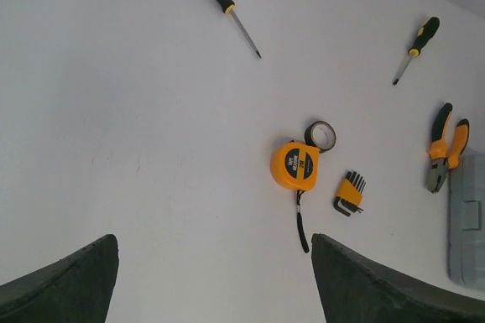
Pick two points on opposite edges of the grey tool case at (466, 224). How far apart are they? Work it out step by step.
Actual size: about 19.5 cm
Edge pixels: (466, 156), (466, 286)
Size in the image = 286 - 156 = 130 px
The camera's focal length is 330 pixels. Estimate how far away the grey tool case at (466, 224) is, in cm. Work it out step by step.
Depth = focal length * actual size / size in the image = 330 * 19.5 / 130 = 49.5 cm
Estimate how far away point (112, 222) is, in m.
0.35
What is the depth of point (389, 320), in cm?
8.2
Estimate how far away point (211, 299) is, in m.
0.36
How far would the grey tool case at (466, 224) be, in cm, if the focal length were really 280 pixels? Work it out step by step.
Depth = focal length * actual size / size in the image = 280 * 19.5 / 130 = 42.0 cm
